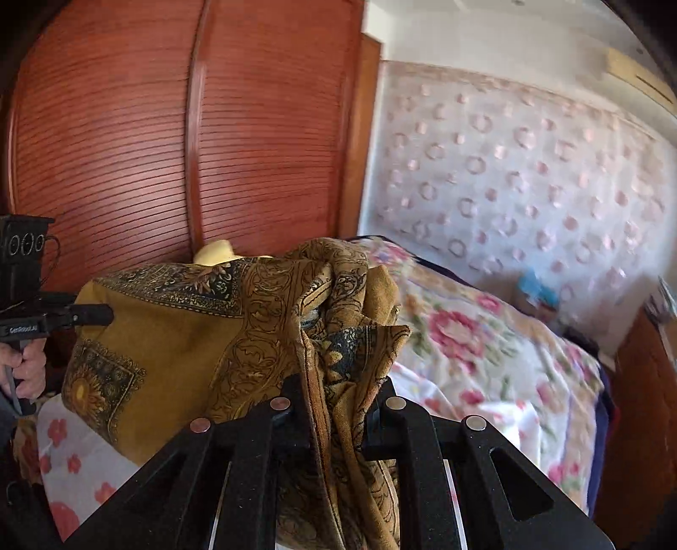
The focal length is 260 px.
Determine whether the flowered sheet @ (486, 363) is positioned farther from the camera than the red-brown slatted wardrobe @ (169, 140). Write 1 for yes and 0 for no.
1

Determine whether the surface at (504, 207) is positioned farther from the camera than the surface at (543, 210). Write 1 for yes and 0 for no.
1

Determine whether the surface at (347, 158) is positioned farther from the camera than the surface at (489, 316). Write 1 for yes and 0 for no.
1

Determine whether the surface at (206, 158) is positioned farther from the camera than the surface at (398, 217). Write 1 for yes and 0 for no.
0

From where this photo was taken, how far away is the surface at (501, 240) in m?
1.517 m.

